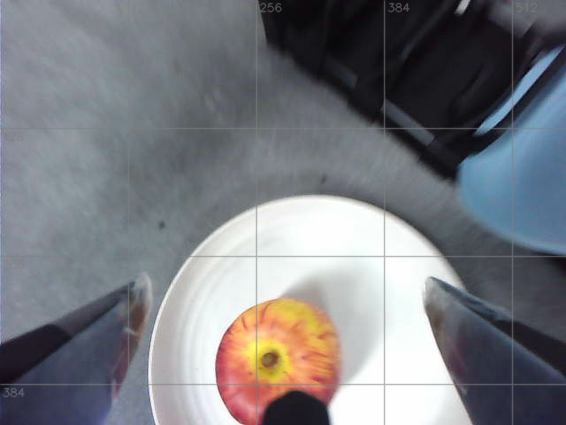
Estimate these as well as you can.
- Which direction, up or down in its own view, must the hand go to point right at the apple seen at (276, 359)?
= down
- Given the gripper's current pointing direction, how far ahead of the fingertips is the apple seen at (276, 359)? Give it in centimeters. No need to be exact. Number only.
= 4
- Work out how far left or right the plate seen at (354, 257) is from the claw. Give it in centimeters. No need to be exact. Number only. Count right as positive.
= 4
